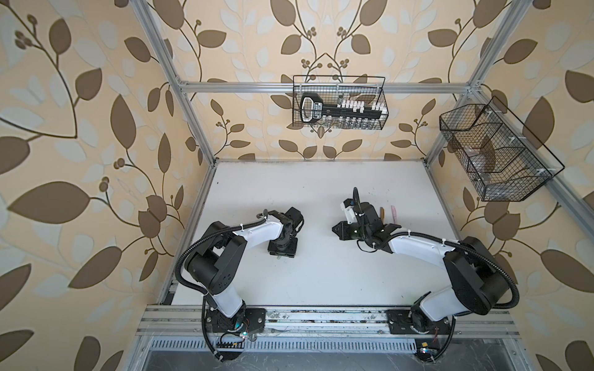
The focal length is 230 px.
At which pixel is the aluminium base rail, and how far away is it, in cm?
(299, 329), 74.0 cm
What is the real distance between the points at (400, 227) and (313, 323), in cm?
43.5
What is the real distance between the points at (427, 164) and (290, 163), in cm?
74.2
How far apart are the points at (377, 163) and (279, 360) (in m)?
0.956
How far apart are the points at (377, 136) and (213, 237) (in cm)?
93.9
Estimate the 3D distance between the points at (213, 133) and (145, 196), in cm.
46.7
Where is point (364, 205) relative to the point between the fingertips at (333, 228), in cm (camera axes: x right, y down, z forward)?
7.9, -10.4, -16.6
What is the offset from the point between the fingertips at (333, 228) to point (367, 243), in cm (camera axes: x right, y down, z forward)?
7.7, 0.7, -20.5
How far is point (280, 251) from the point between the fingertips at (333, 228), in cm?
23.0
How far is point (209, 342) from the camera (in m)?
0.716
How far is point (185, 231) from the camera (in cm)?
102.2
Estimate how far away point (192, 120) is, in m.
1.045
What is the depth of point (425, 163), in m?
1.237
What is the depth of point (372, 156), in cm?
123.4
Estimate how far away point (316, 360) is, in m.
0.687
